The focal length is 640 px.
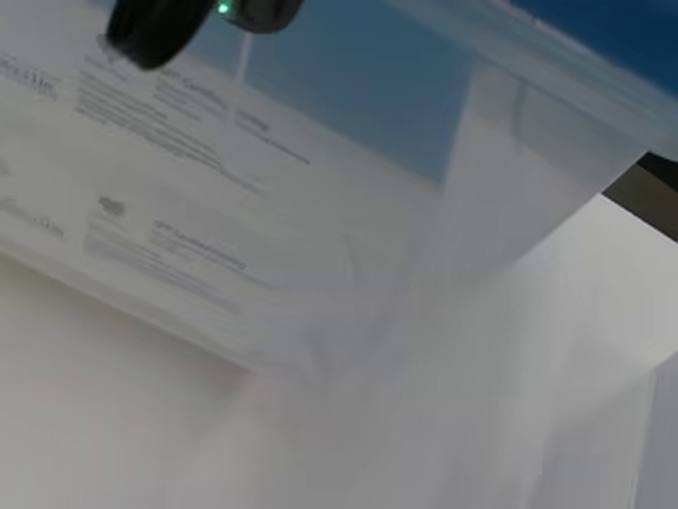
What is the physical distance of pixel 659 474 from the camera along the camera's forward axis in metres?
0.350

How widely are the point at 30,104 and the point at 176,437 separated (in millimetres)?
141

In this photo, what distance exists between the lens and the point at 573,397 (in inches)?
14.90

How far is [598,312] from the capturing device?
442 mm

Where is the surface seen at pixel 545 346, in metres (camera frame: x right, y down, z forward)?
(0.125, 0.057, 0.396)

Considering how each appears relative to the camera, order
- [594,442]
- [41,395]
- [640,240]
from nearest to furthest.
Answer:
1. [41,395]
2. [594,442]
3. [640,240]

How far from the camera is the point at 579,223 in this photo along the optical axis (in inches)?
19.94

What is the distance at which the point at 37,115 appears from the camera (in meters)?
0.197

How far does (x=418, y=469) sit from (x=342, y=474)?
4.0 centimetres

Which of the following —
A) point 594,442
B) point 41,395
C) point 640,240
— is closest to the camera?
point 41,395

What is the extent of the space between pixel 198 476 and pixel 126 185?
12.2 cm

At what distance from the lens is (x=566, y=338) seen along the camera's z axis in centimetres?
41.0

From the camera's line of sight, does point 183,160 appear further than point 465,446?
No

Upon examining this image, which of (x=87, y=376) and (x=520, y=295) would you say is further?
(x=520, y=295)

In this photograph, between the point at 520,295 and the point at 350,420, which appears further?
the point at 520,295

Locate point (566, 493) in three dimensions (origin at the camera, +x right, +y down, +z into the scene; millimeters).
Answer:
(115, 122, 331)

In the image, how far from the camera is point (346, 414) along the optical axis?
0.305 m

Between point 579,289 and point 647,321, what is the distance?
5.7cm

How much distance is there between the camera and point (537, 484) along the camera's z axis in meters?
0.327

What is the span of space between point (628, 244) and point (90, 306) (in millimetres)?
412

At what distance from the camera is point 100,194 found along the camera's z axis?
217mm

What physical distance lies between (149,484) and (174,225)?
104mm

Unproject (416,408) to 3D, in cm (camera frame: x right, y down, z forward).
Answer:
(3.7, 7.8, 32.5)
